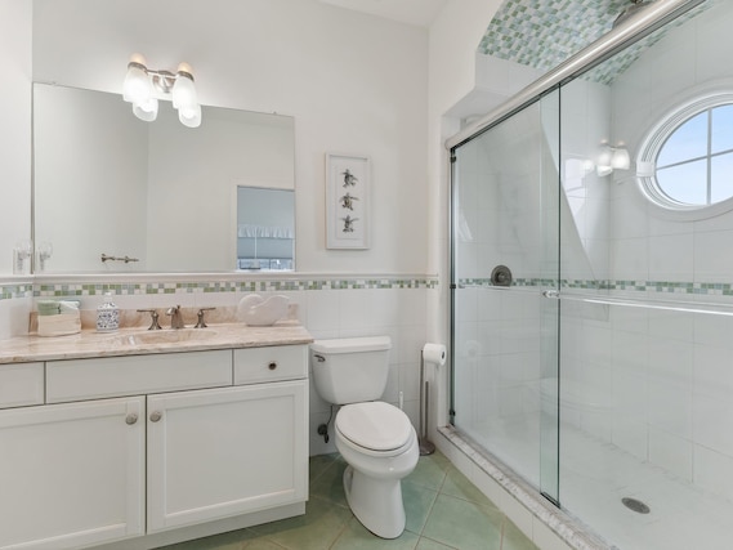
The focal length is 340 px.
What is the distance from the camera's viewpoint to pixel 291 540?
56.3 inches

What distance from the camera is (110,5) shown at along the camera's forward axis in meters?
1.71

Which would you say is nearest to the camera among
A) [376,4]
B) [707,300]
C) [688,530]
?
[688,530]

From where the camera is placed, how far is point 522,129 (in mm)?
1862

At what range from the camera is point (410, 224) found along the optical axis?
2.26 meters

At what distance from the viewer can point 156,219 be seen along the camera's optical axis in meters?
1.77

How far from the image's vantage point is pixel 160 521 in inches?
51.2

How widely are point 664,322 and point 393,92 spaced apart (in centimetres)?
201

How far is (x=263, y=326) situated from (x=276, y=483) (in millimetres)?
702

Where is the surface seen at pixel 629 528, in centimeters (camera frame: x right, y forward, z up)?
(103, 136, -100)

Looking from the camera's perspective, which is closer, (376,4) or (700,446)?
(700,446)

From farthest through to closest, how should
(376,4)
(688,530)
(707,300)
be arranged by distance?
1. (376,4)
2. (707,300)
3. (688,530)

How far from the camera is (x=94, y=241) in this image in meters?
1.69

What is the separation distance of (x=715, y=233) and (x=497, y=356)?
118cm

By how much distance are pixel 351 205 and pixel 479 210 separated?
0.81 m

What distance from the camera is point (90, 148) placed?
1.69 metres

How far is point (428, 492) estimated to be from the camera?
5.71ft

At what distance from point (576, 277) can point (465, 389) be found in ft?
3.05

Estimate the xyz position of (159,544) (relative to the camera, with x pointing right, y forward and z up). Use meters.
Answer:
(-0.84, 1.38, -1.09)

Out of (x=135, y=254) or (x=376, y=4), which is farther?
(x=376, y=4)

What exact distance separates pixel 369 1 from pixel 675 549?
297 cm

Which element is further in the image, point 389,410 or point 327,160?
point 327,160

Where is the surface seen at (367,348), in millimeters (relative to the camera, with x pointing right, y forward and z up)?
(6, 1866, -399)
